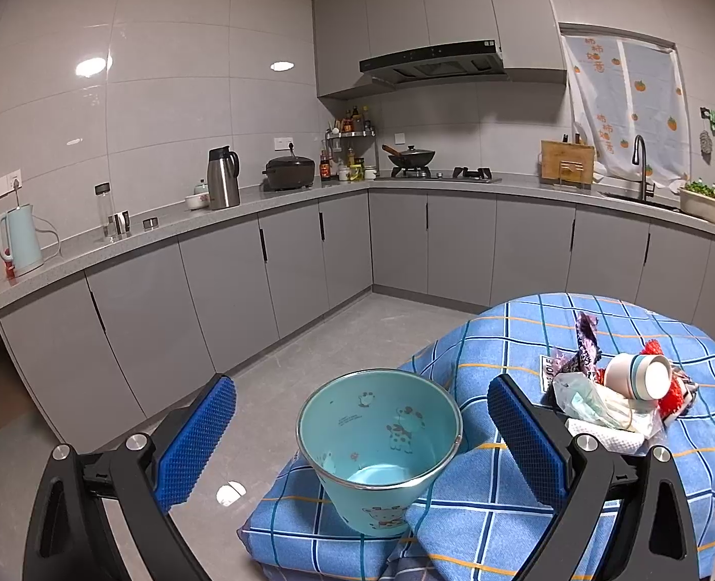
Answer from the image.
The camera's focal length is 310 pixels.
est. distance the surface at (202, 132) to the surface at (335, 293) (feet): 4
distance camera to the surface at (299, 358) (feet): 5
the surface at (615, 393) vs the surface at (250, 223) farther: surface at (250, 223)
the surface at (302, 227) distance from viewpoint (feet): 5
sensor-to-surface at (335, 293) distance (feet): 6
3D distance between the surface at (97, 261) and the surface at (299, 358) (feet): 3
depth of the surface at (202, 132) (feet): 5
estimated 3D distance, the surface at (250, 223) to the surface at (302, 227) (feet): 1
